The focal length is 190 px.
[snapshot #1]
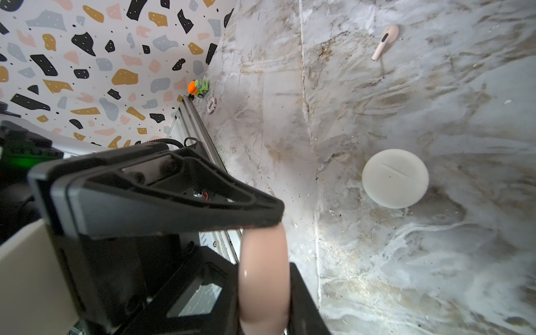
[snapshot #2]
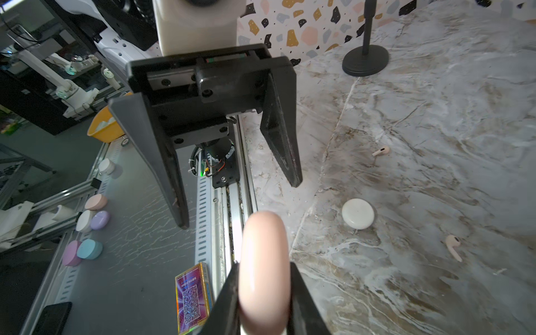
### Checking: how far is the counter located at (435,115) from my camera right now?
38.4 cm

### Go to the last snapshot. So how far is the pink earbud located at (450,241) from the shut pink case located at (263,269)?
34.4 cm

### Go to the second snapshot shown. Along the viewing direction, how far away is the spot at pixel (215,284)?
34.8 cm

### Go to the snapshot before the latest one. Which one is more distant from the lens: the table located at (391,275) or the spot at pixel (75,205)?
the table located at (391,275)

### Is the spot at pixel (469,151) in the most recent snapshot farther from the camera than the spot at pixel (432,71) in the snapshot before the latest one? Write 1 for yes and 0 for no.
1

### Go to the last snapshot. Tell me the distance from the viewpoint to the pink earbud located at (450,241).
27.1 cm

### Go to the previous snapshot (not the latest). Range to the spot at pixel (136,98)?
54.4 cm

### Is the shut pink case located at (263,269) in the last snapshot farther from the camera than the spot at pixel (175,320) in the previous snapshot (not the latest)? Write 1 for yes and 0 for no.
0

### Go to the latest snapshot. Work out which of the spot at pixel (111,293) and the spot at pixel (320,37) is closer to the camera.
the spot at pixel (111,293)

